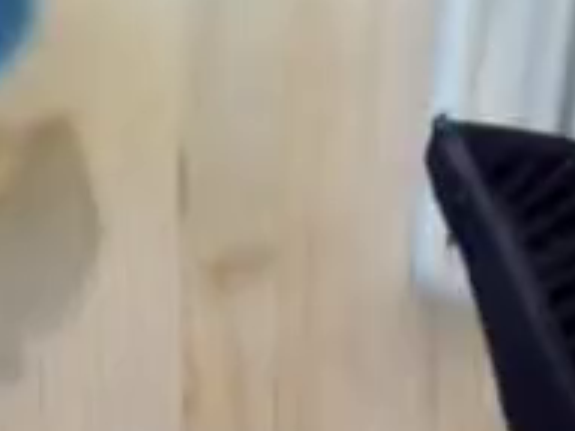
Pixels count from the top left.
camera-to-point (145, 43) distance:
42.7 cm.
camera-to-point (49, 261) distance:
41.8 cm.
camera-to-point (360, 208) distance:
50.5 cm.
camera-to-point (315, 390) distance:
50.4 cm.
